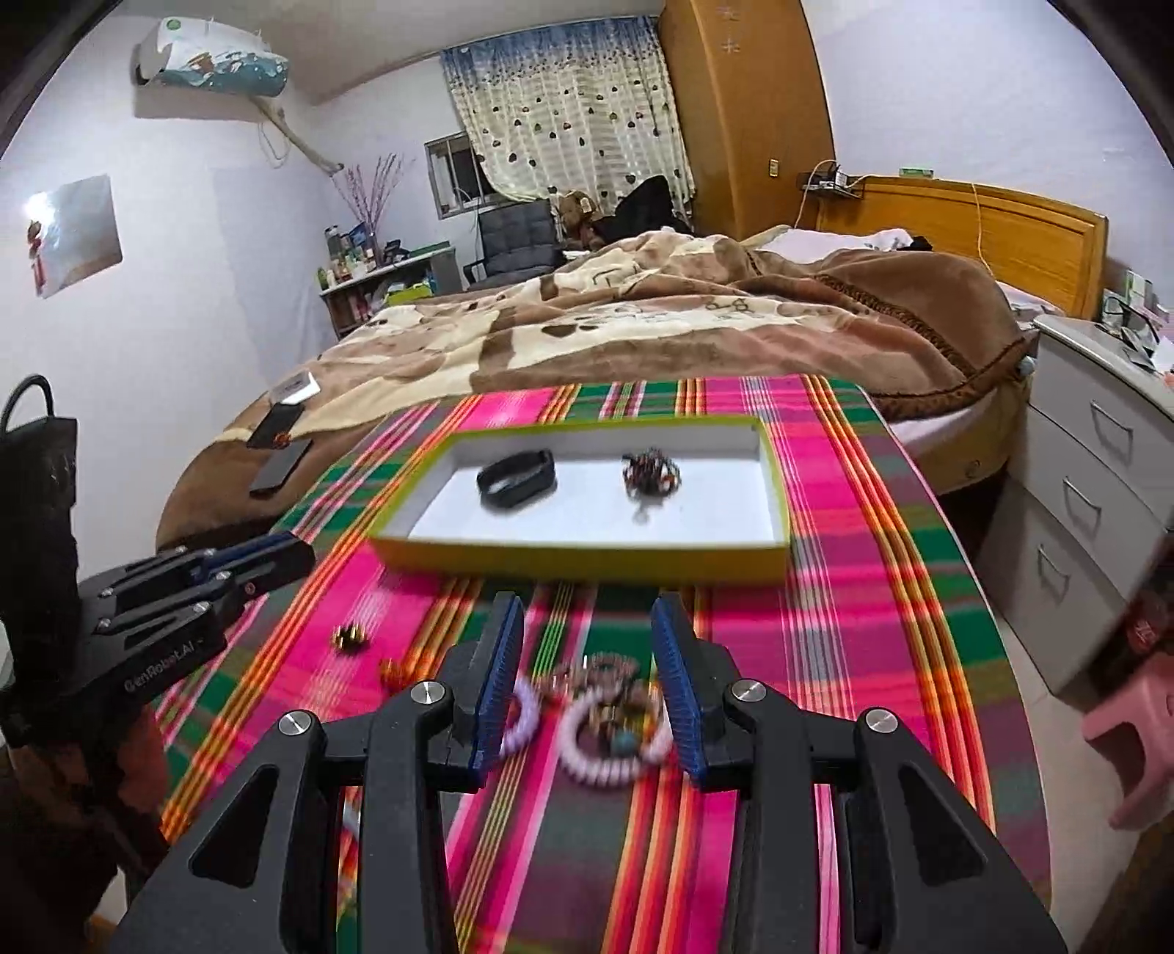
Prompt: What's the black wristband at (x=516, y=478)'s width? Roughly is fine. Write numbers in words.
Response: seven centimetres

Prompt: What's the camera depth reading for the black wristband at (x=516, y=478)? Roughly is fine. Write numbers in words.
Response: thirty-seven centimetres

Prompt: Let me know the depth of the shallow yellow-rimmed white tray at (x=778, y=485). Roughly is fine. Write numbers in words.
Response: twenty-seven centimetres

